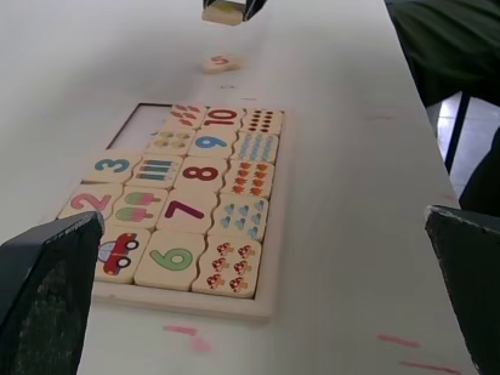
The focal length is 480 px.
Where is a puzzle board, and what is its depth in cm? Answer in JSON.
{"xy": [189, 203], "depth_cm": 26.6}
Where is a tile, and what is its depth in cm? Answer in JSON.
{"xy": [121, 245], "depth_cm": 23.7}
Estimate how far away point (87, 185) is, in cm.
28.1
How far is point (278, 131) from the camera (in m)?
0.332
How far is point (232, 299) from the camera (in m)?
0.210
